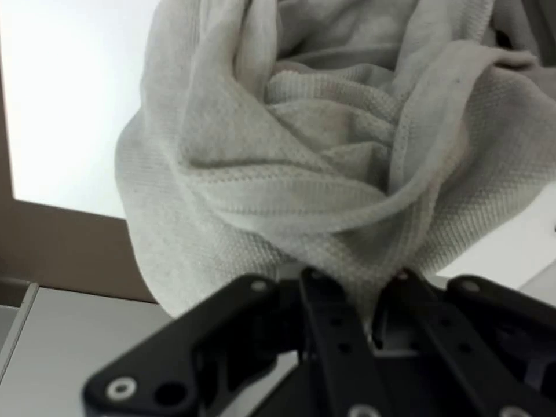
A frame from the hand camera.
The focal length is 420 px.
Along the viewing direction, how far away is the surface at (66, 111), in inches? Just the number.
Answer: 16.3
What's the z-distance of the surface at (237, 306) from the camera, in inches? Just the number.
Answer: 4.3
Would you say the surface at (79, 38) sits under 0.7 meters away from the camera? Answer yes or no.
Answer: yes
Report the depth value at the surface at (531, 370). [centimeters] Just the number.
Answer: 10.8
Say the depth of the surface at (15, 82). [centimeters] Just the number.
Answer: 39.0
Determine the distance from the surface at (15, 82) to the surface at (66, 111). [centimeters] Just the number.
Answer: 4.9
